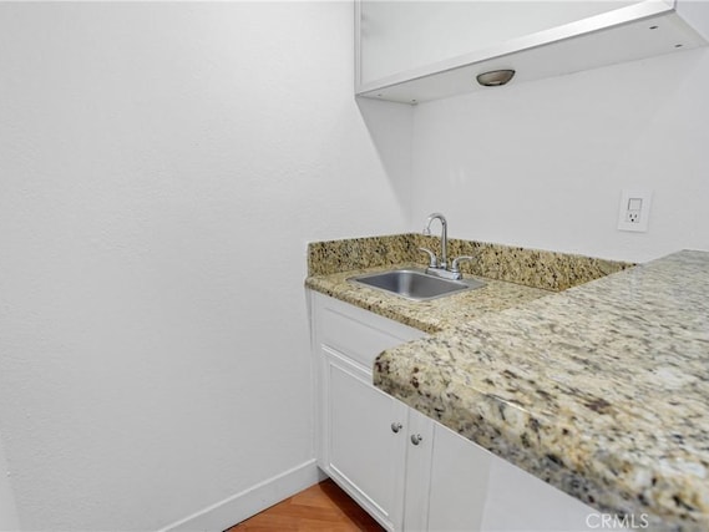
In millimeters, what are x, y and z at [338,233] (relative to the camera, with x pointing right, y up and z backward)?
(-68, 132, -1596)

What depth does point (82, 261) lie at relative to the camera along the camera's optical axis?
1.06 meters

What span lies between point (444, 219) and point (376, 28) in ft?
2.57

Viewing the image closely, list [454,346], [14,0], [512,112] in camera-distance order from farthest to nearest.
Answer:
1. [512,112]
2. [14,0]
3. [454,346]

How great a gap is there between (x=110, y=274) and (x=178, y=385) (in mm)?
428

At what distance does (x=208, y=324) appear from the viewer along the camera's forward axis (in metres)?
1.32

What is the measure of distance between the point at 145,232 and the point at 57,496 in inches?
31.6

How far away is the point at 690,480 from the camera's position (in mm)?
264

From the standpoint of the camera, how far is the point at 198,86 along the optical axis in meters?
1.19

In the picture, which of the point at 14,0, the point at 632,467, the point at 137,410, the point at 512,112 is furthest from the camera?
the point at 512,112

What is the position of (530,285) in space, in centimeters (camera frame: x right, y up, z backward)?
(64, -7, -146)

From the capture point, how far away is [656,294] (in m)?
0.71

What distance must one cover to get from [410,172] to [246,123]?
2.69 ft

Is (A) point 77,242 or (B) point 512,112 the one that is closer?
(A) point 77,242

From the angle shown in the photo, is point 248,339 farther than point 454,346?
Yes

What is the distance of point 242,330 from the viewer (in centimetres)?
139

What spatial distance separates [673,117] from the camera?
3.66 feet

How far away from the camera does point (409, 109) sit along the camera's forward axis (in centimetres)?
177

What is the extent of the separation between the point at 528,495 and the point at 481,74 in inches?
50.2

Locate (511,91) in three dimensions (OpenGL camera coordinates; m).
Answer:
(0.57, 0.63, -1.45)

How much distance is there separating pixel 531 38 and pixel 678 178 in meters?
0.57

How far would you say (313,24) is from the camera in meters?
1.39

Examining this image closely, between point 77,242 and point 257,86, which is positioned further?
point 257,86
